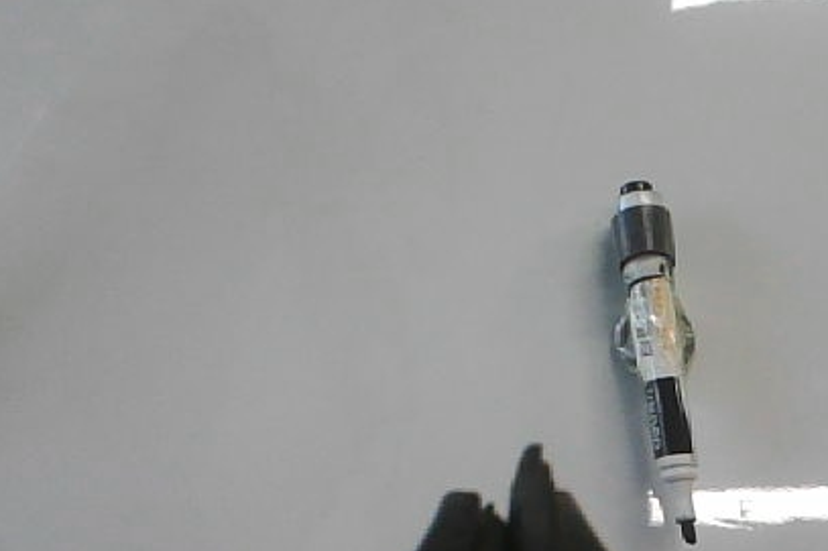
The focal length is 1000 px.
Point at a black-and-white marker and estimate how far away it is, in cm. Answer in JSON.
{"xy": [654, 320], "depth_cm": 36.7}
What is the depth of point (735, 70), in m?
0.416
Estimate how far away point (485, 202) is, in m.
0.409
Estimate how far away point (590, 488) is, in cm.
37.8
